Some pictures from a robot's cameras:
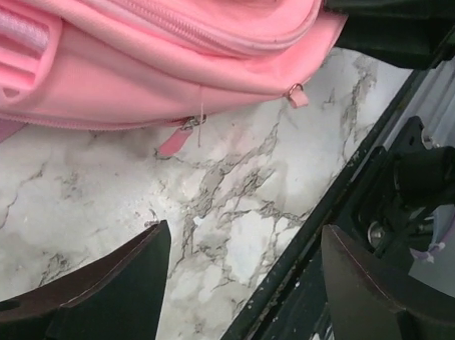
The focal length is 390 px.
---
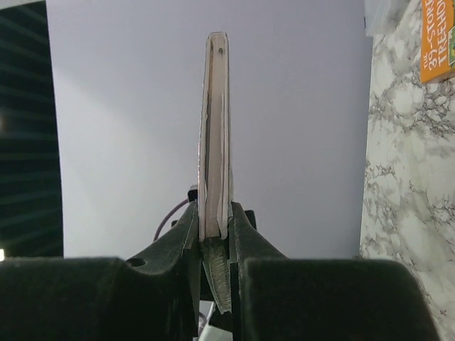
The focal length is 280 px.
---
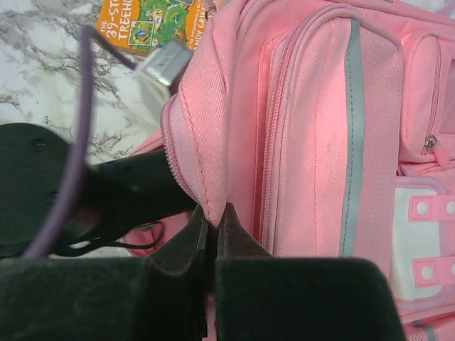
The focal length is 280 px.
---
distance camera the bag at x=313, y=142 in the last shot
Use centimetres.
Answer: around 16.9 cm
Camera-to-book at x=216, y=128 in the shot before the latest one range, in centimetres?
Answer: around 13.3 cm
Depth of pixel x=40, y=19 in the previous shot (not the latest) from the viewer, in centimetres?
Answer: around 219.7 cm
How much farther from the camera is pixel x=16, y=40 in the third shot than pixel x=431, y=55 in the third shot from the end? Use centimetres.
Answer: 23.6 cm
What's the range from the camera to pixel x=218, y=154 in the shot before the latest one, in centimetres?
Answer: around 12.8 cm
